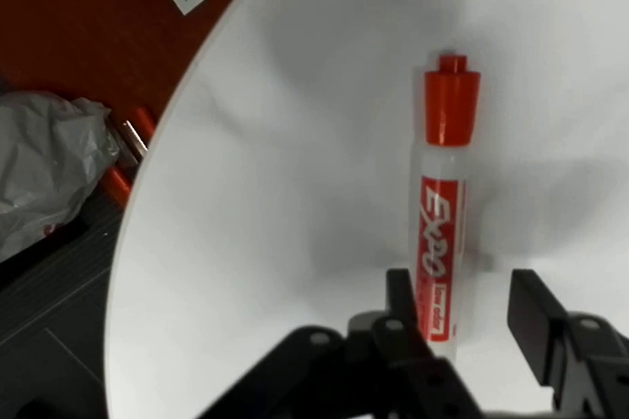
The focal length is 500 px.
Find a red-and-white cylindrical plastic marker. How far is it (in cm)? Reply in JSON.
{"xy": [450, 82], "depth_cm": 16.4}
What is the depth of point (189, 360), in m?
0.227
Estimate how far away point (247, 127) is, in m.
0.186
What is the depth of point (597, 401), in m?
0.092
